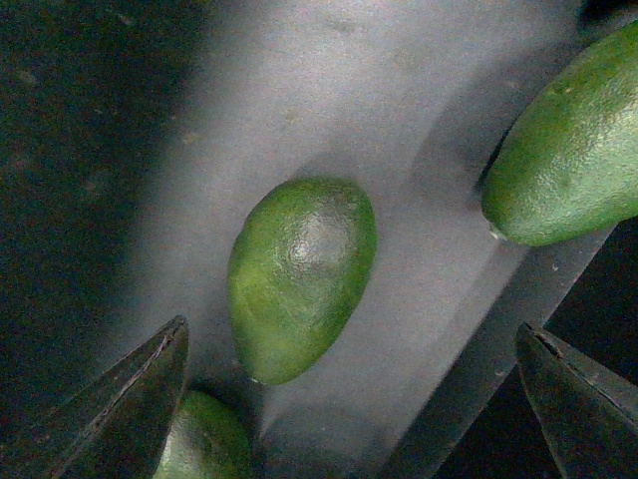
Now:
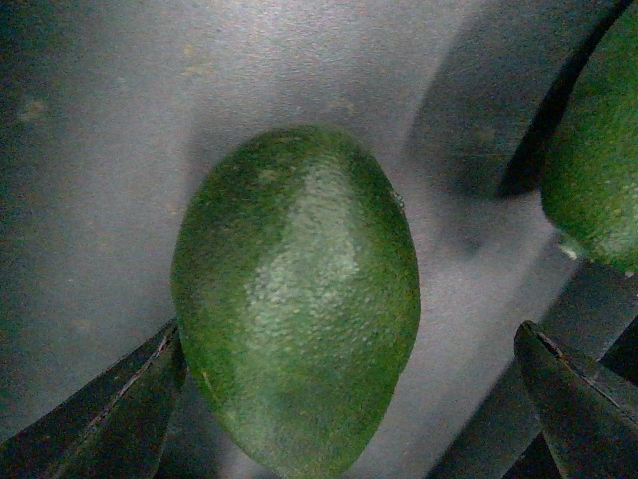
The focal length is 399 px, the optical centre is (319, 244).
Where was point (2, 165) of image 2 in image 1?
[165, 167]
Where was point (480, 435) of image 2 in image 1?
[454, 382]
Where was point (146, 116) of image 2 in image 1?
[256, 145]
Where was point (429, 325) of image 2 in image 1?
[419, 293]
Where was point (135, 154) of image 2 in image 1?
[245, 166]
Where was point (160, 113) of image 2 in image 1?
[265, 143]
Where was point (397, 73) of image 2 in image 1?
[405, 130]
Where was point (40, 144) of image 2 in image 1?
[190, 156]
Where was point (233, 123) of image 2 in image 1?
[307, 152]
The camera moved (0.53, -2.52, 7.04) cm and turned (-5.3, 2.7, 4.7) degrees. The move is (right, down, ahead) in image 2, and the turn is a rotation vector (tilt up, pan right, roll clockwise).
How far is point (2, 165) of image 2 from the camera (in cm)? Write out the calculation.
In image 1: (165, 167)
Lens distortion: small
Without the rotation = (165, 167) rotated by (5.3, -2.7, -4.7) degrees = (132, 140)
Shift in x = 132 − 2 = 130 px
Pixels from centre = 132 − 319 = -187 px
Depth = (focal length × move right − pixels from centre × move ahead) ÷ shift = (399 × 0.53 − (-187) × 7.04) ÷ 130 = (211.47 − (-1316.48)) ÷ 130 = 1527.95 ÷ 130 = 11.8 cm
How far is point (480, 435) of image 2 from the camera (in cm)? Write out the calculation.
In image 1: (454, 382)
Lens distortion: small
Without the rotation = (454, 382) rotated by (5.3, -2.7, -4.7) degrees = (439, 330)
Shift in y = 330 − 435 = -105 px
Pixels from centre = 330 − 244 = 86 px
Depth = (focal length × move down − pixels from centre × move ahead) ÷ shift = (399 × (-2.52) − 86 × 7.04) ÷ (-105) = (-1005.48 − 605.44) ÷ (-105) = -1610.92 ÷ (-105) = 15.3 cm
